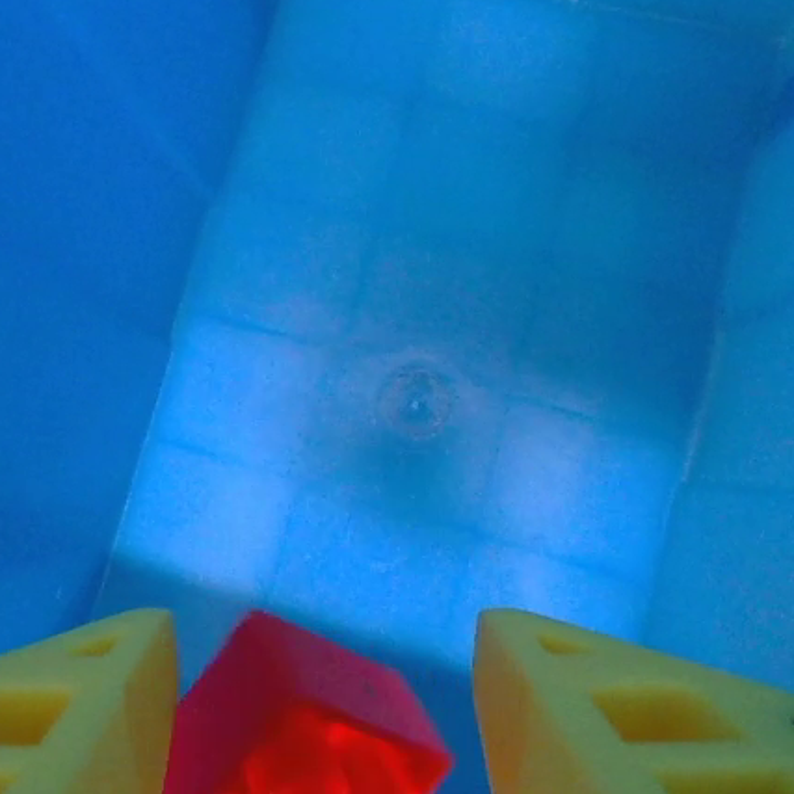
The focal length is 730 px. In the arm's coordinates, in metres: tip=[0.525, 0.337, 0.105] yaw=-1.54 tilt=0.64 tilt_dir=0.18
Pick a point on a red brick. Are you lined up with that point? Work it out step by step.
Red brick: pixel (302, 729)
Spot straight below the gripper: (361, 578)
Offset right in the picture: about -0.003 m
Offset up in the picture: about -0.013 m
Picture right, in the arm's axes = (cos(yaw), sin(yaw)) = (cos(-1.54), sin(-1.54)) = (0.031, -1.000)
Picture up, in the arm's axes = (-sin(yaw), cos(yaw)) = (1.000, 0.031)
Move = offset right * picture right + offset up * picture up = -0.003 * (0.031, -1.000) + (-0.013) * (1.000, 0.031) = (-0.013, 0.003) m
Target = tip + move = (0.525, 0.337) + (-0.013, 0.003) = (0.512, 0.340) m
Length of the move = sqrt((-0.013)^2 + 0.003^2) = 0.013 m
Lined up (within 0.02 m)? 0.013 < 0.02, so yes
